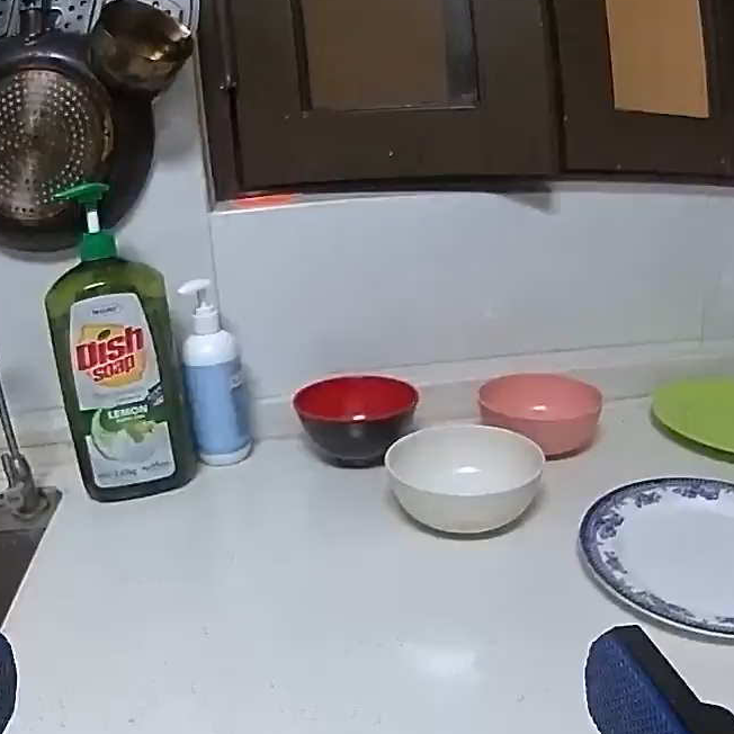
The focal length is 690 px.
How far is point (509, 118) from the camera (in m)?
0.62
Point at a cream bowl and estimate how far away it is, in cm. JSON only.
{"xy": [486, 467], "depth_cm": 58.9}
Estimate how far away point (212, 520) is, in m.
0.60
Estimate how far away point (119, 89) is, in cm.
56.4
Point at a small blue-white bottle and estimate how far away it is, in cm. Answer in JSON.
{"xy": [211, 356], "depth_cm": 65.1}
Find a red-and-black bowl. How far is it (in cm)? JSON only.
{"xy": [367, 427], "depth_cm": 61.7}
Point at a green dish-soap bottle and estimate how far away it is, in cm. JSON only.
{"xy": [112, 305], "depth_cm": 57.4}
